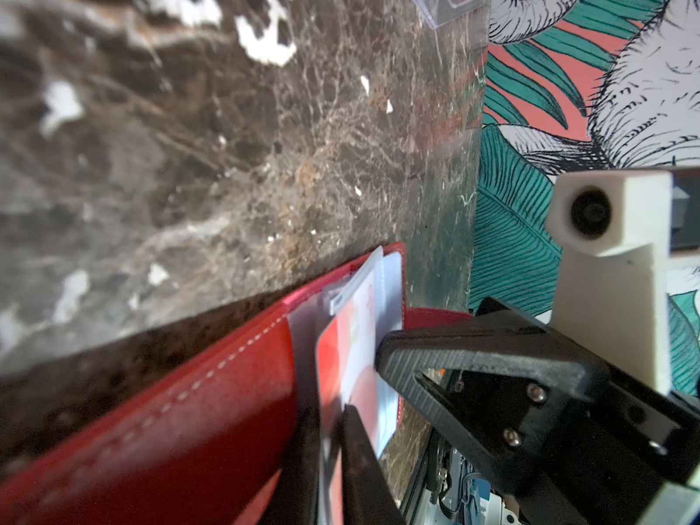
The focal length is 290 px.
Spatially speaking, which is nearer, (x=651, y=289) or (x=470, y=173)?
(x=651, y=289)

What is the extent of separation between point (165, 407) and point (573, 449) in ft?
0.52

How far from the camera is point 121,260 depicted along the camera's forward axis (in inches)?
1.78

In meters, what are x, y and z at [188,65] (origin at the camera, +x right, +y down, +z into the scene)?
(-0.030, -0.035, 0.052)

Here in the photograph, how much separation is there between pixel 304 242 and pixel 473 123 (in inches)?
16.30

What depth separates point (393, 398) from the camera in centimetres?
16.1

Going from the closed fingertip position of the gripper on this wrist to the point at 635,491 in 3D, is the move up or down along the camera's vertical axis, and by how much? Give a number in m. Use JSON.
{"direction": "down", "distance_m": 0.025}

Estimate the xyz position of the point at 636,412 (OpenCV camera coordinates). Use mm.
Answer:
(108, 53, 123)

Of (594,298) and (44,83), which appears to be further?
(594,298)

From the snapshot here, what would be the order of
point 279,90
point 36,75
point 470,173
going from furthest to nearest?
point 470,173, point 279,90, point 36,75

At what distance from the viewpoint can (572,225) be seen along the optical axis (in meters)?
0.14

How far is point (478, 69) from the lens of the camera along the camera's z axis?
0.43 m

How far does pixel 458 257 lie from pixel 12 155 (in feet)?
1.34

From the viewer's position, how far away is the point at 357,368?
0.11 m

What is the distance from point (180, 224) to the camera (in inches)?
2.12

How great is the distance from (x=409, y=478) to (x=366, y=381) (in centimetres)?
18.6

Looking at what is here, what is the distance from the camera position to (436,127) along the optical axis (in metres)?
0.23

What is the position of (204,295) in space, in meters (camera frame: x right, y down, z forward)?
(-0.031, 0.007, 0.060)

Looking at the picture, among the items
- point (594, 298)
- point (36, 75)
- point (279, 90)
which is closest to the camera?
point (36, 75)

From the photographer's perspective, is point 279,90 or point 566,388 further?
point 566,388

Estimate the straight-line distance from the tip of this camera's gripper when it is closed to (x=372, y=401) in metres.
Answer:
0.04

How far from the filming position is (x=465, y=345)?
0.13 m

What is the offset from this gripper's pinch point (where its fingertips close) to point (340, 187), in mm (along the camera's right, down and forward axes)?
(5, -74, 12)

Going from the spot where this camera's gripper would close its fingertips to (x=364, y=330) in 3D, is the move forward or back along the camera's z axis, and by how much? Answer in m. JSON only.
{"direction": "forward", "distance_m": 0.021}

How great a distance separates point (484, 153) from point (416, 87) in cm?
50.6

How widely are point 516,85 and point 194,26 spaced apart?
68.1 centimetres

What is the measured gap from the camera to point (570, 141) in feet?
1.81
